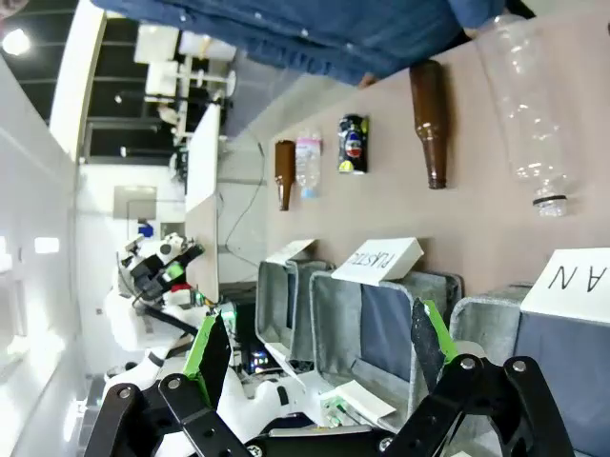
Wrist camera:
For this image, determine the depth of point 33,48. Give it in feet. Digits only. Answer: 11.0
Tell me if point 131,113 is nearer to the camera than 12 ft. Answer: no
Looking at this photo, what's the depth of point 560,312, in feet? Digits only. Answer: 0.8
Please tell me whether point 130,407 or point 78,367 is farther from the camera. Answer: point 78,367
